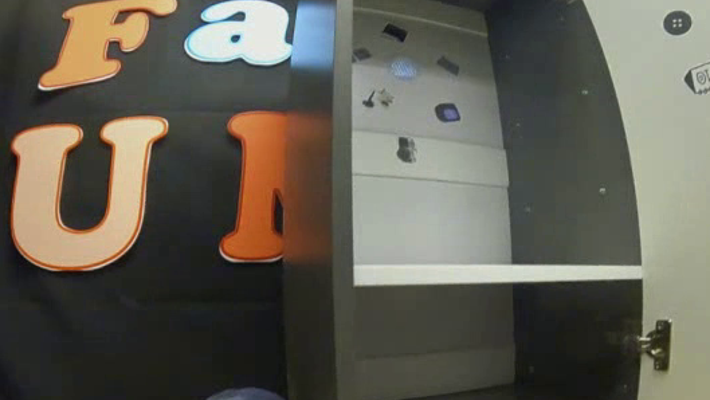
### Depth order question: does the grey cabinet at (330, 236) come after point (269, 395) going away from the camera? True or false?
false

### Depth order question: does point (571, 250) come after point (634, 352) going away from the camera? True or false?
true

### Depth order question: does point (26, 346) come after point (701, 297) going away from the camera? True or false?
true

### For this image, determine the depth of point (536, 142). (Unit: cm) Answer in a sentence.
Seen from the camera, point (536, 142) lies at a depth of 60.2 centimetres.

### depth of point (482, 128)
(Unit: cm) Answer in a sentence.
Relative to the camera, point (482, 128) sits at a depth of 68.1 centimetres.

